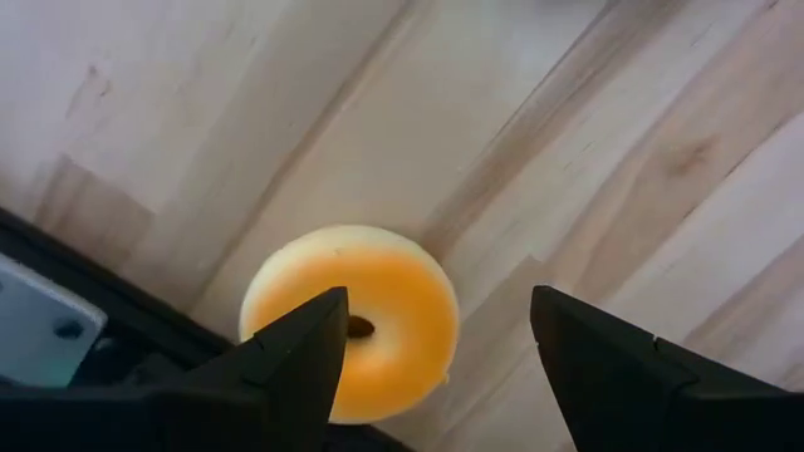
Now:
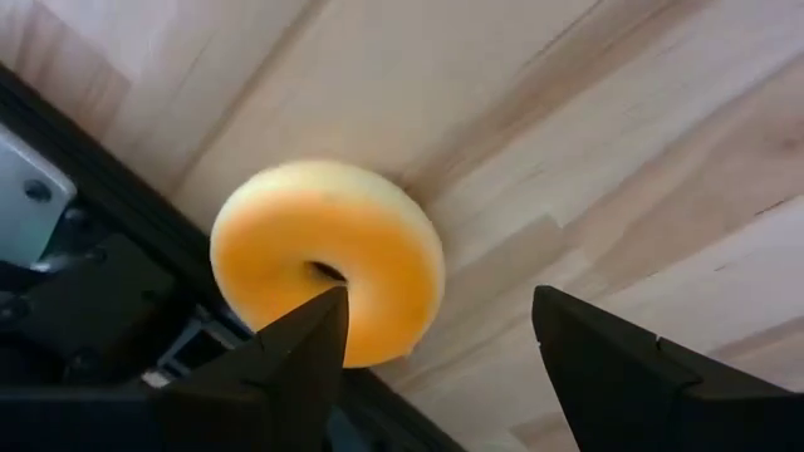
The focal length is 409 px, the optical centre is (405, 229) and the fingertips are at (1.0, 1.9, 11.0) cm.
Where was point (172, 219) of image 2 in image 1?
[197, 332]
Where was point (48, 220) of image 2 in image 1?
[76, 354]
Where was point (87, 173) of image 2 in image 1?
[115, 304]
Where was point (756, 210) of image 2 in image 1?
[678, 219]
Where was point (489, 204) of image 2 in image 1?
[485, 254]
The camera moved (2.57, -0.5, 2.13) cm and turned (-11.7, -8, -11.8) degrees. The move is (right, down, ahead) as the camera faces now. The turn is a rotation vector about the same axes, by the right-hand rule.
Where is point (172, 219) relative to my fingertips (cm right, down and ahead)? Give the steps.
Same point in image 1: (197, 332)
Lens distortion: small
Corrected for the turn = (197, 332) rotated by (11.7, 8, 11.8) degrees = (261, 208)
Disparity in x = 261 - 172 = 89 px
Pixels from centre = 261 - 405 = -144 px
Depth = (focal length · move right - pixels from centre · move ahead) / disparity = (409 · 2.57 - (-144) · 2.13) / 89 = (1051.13 - (-306.72)) / 89 = 1357.85 / 89 = 15.3 cm
Right of the camera = (x - centre x) · depth / focal length = (172 - 405) · 15.3 / 409 = -8.7 cm
Down from the camera = (y - centre y) · depth / focal length = (219 - 229) · 15.3 / 409 = -0.4 cm
From the fingertips = (right, down, depth) - fingertips = (-8.7, -0.4, 15.3) - (1.0, 1.9, 11.0) = (-9.7, -2.3, 4.3) cm
Between the fingers? no
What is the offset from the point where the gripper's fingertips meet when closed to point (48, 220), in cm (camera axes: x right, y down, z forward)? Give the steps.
Same point in image 1: (76, 354)
Lens distortion: small
Corrected for the turn = (76, 354) rotated by (11.7, 8, 11.8) degrees = (159, 204)
Disparity in x = 159 - 48 = 111 px
Pixels from centre = 159 - 405 = -246 px
Depth = (focal length · move right - pixels from centre · move ahead) / disparity = (409 · 2.57 - (-246) · 2.13) / 111 = (1051.13 - (-523.98)) / 111 = 1575.11 / 111 = 14.2 cm
Right of the camera ≈ -12.6 cm
Down from the camera ≈ -0.3 cm
From the fingertips = (right, down, depth) - fingertips = (-12.6, -0.3, 14.2) - (1.0, 1.9, 11.0) = (-13.6, -2.2, 3.2) cm
Between the fingers? no
